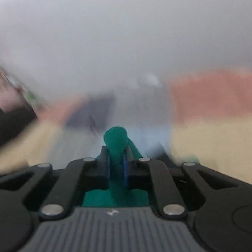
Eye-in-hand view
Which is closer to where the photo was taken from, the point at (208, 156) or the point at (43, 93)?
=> the point at (208, 156)
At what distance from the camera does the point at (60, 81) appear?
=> 1.66 m
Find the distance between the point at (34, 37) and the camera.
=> 1.45 m
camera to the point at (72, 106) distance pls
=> 0.61 m
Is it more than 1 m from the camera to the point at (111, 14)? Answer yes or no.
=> yes
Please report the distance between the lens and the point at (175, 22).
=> 1.29 m
